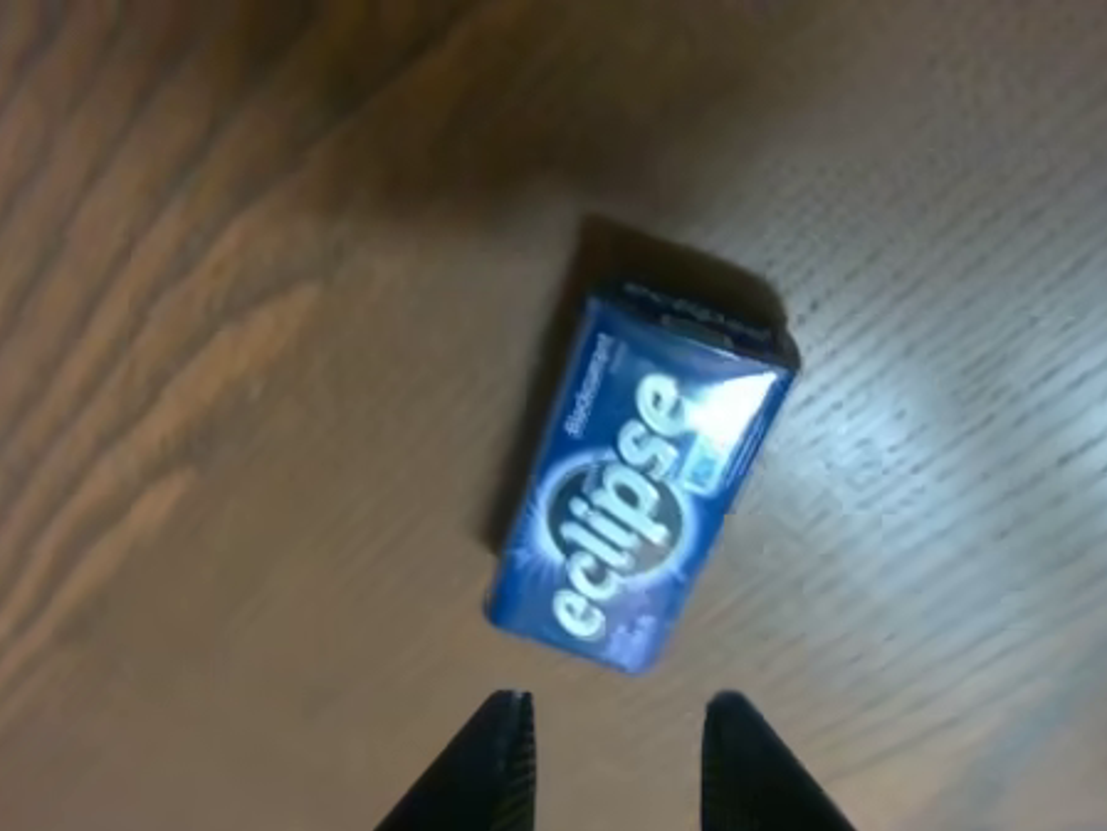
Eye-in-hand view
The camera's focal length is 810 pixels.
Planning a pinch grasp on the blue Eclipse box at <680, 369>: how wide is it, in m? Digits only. 0.037
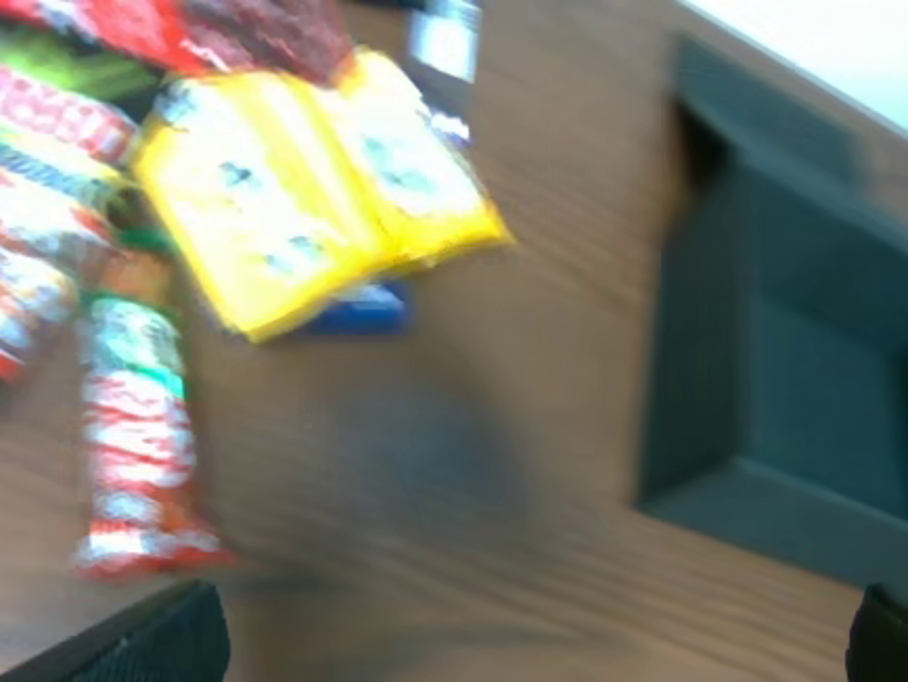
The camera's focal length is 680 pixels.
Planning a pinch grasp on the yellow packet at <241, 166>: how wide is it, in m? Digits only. 0.072
